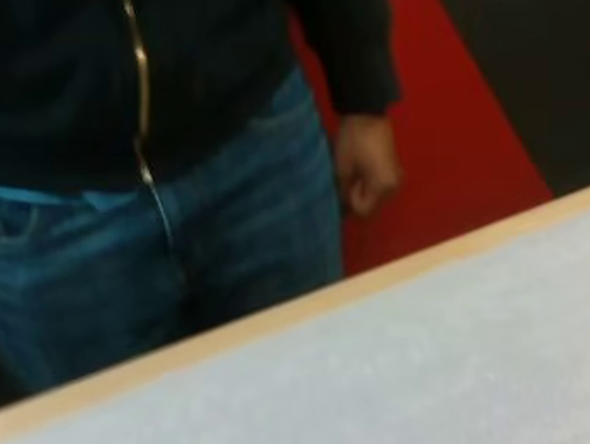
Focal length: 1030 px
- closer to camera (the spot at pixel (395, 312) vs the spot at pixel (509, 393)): spot at pixel (509, 393)
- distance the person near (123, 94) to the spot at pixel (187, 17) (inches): 3
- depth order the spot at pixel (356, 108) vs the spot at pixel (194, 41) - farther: spot at pixel (356, 108)
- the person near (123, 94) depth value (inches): 33
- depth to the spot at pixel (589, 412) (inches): 26
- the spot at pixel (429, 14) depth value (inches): 44
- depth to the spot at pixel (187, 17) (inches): 33
